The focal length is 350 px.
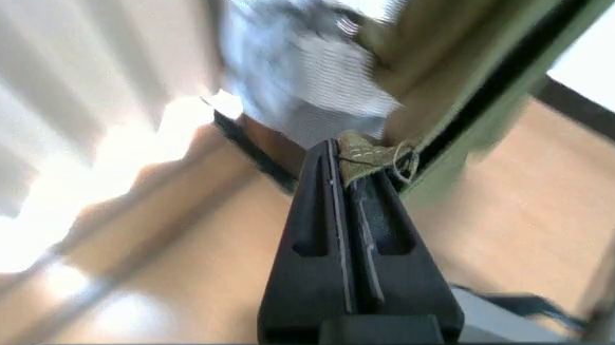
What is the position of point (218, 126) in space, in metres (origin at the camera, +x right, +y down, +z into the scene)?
(-0.260, -0.137, 1.014)

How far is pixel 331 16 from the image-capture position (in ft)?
1.685

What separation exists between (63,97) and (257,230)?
1.673ft

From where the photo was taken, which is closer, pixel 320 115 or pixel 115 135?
pixel 320 115

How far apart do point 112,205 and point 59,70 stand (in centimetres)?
34.7

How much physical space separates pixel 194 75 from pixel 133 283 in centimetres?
53.9

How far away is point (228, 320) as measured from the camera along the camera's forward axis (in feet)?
2.479

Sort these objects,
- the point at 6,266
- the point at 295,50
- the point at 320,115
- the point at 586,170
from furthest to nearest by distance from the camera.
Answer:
the point at 586,170
the point at 6,266
the point at 320,115
the point at 295,50

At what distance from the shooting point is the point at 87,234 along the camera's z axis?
0.848 metres

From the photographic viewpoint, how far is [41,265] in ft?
2.656

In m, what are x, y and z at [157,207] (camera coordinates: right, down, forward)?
(-0.381, 0.088, 0.889)

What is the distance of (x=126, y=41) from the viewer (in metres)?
0.741

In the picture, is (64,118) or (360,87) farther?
(64,118)

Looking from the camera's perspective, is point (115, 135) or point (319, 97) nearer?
point (319, 97)

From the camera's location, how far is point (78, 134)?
2.635ft

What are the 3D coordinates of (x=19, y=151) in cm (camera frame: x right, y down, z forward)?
(-61.0, -4.5, 73.8)

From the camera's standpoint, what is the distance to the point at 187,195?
2.979 feet

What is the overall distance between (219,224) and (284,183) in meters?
0.194

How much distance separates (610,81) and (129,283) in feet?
4.563

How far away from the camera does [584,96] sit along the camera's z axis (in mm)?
1034

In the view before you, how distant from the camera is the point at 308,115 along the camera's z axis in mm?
672

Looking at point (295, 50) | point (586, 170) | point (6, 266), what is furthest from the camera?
point (586, 170)

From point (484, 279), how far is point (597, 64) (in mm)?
736
